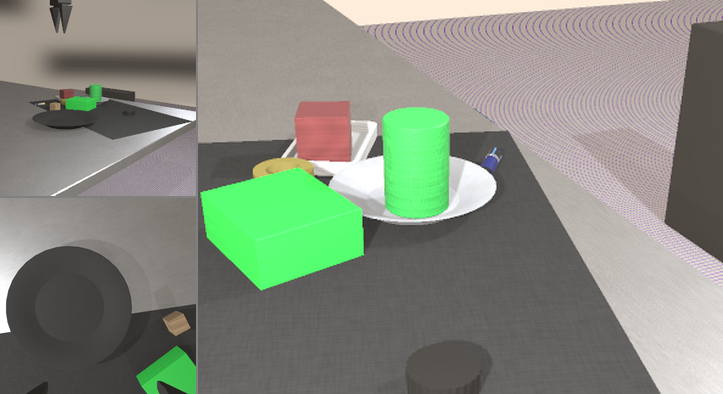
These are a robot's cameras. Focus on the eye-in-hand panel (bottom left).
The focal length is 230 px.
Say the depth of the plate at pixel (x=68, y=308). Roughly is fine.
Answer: It's about 439 millimetres away.
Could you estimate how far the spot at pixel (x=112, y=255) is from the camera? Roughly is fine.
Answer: Depth: 438 millimetres.
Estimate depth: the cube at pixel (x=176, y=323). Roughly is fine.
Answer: 433 millimetres, roughly.
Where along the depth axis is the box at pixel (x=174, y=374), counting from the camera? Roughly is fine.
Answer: 434 millimetres or so.
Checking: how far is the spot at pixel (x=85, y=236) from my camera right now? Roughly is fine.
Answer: Around 429 millimetres.
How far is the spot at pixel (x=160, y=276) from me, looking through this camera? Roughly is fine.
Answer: Depth: 451 millimetres.
